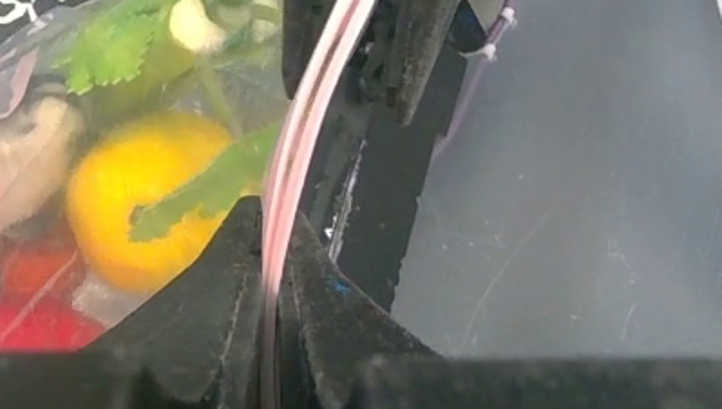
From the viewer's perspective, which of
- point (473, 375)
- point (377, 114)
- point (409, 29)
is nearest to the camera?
point (473, 375)

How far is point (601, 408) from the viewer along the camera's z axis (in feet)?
0.112

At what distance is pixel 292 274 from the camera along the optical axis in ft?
0.344

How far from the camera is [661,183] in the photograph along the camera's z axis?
689mm

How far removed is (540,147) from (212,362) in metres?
0.566

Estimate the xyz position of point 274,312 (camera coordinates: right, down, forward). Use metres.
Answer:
(-0.011, 0.013, 0.095)

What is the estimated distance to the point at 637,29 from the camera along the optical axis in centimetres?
69.2

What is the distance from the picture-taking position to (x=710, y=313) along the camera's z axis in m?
0.708

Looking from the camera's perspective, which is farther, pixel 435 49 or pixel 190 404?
pixel 435 49

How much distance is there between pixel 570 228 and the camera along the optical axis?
626mm

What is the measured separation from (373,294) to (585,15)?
31.1 cm

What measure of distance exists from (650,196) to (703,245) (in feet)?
0.242

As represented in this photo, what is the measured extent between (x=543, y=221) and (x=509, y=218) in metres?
0.035

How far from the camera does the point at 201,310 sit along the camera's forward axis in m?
0.090

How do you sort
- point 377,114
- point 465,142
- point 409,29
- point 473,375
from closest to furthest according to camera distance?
point 473,375, point 409,29, point 377,114, point 465,142

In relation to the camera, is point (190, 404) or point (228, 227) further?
point (228, 227)

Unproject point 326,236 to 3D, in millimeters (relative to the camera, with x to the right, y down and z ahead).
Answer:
(-23, 19, 501)

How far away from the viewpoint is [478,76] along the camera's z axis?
1.932 ft

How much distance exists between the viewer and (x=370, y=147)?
1.742 feet

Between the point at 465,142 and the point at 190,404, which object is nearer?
the point at 190,404

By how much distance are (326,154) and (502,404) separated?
473 mm

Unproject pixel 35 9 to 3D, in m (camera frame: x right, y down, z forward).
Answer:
(-0.183, -0.109, 0.417)

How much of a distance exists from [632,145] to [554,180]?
97 millimetres
